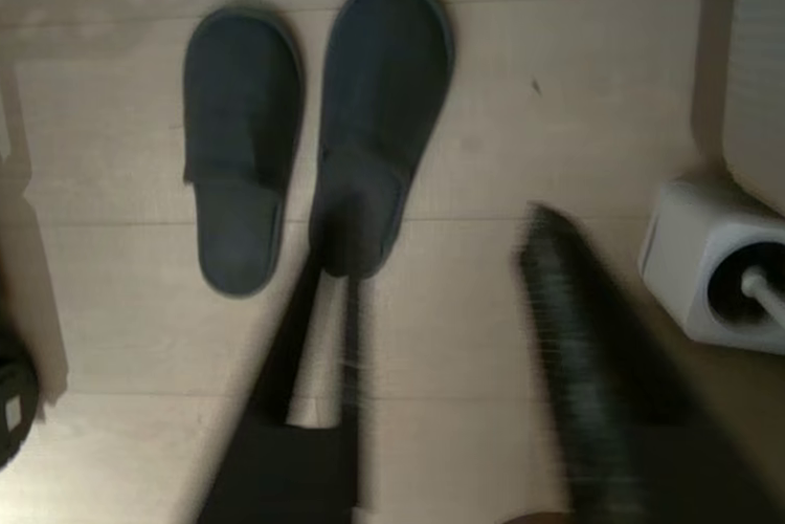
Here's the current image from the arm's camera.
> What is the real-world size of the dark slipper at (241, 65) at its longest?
28.6 cm
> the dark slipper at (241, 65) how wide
10.9 cm
